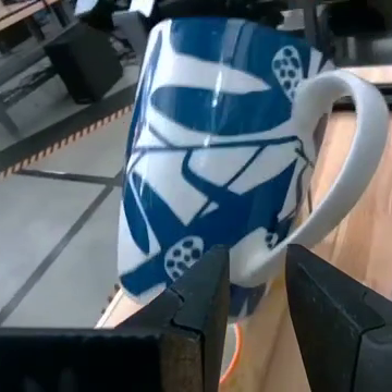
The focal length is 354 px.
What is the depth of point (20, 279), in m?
1.826
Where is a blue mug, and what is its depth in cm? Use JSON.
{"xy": [218, 163], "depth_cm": 11.5}
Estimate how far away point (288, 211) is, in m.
0.124
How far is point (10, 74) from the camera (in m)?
3.348
